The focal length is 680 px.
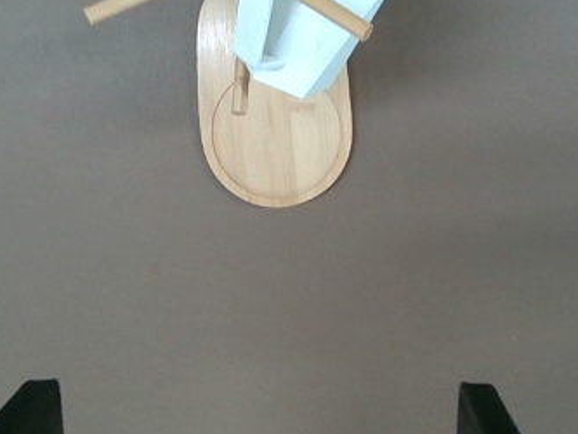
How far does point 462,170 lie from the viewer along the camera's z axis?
2.031ft

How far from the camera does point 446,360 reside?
2.156 ft

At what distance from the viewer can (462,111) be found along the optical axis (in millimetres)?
608

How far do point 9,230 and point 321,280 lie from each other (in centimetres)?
30.1

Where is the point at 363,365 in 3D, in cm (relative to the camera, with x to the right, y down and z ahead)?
(7.3, 14.3, 66.2)

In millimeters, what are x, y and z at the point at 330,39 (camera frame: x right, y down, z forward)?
(24, -100, 371)

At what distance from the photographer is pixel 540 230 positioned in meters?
0.627

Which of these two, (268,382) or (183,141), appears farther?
(268,382)

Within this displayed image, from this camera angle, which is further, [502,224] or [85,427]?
[85,427]

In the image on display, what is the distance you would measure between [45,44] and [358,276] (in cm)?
36.1

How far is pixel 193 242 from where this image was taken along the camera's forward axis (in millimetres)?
643

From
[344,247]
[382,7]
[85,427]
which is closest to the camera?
[382,7]

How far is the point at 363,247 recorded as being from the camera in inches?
25.09

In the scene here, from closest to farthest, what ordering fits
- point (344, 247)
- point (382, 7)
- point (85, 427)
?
point (382, 7) → point (344, 247) → point (85, 427)

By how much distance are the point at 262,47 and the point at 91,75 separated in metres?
0.290

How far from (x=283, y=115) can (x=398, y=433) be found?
0.331 meters

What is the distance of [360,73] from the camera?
60.4cm

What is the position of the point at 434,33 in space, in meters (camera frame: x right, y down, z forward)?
(0.132, -0.166, 0.594)

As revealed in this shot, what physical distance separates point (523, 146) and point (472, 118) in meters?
0.054

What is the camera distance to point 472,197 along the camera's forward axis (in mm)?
623

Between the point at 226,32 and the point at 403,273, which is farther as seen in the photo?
the point at 403,273

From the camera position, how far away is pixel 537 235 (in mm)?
628

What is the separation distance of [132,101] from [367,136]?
0.218m
